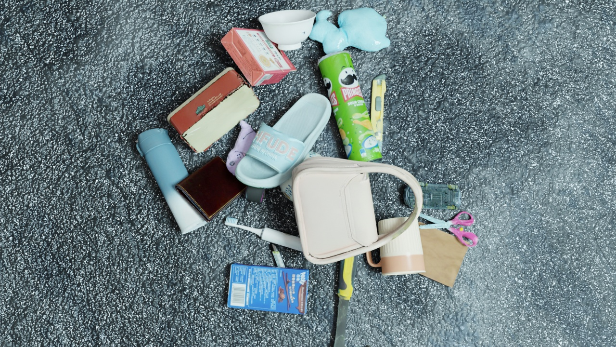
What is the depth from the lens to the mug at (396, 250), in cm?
87.8
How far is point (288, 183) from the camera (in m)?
0.865
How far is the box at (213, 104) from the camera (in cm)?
88.2
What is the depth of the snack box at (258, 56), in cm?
90.7
